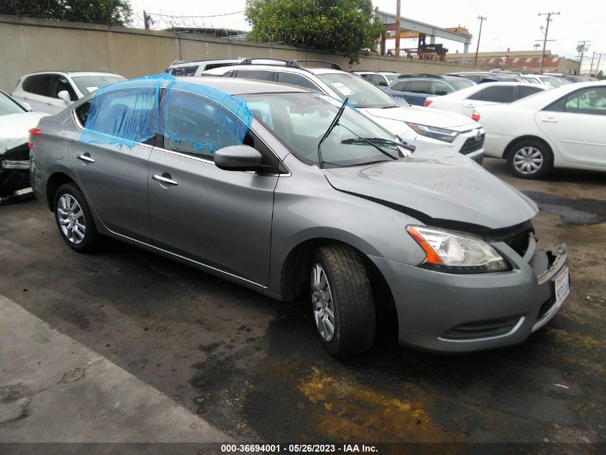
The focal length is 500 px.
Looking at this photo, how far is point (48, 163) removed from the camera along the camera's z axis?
4.68 m

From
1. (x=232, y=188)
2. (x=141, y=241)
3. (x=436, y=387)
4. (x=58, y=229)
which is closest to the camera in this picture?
(x=436, y=387)

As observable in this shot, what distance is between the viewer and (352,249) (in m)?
2.88

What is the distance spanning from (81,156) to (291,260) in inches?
93.2

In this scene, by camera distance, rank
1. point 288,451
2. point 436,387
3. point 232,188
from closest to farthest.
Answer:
point 288,451 → point 436,387 → point 232,188

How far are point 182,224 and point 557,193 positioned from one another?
5.73 meters

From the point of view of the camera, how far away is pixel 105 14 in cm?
1458

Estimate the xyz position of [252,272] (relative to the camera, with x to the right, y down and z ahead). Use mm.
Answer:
(-344, 308, 3371)

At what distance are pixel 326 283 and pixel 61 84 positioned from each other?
925 cm

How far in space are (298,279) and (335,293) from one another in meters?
0.49

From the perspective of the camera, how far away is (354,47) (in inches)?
903

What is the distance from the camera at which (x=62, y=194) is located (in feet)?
15.4

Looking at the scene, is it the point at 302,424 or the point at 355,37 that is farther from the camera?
the point at 355,37

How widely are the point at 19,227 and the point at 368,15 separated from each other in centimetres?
2312

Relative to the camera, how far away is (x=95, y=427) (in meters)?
2.50

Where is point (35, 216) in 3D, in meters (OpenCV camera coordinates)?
(-3.23, -0.13, 5.99)

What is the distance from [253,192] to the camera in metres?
3.27

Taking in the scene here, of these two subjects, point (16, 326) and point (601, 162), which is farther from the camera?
point (601, 162)

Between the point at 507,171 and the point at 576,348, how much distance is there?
619cm

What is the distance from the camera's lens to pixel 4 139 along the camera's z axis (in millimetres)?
6286

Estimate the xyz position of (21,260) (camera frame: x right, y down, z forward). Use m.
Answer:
(-2.62, 0.31, 4.61)

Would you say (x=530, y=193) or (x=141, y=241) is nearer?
(x=141, y=241)

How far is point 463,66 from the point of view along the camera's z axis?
40.6m
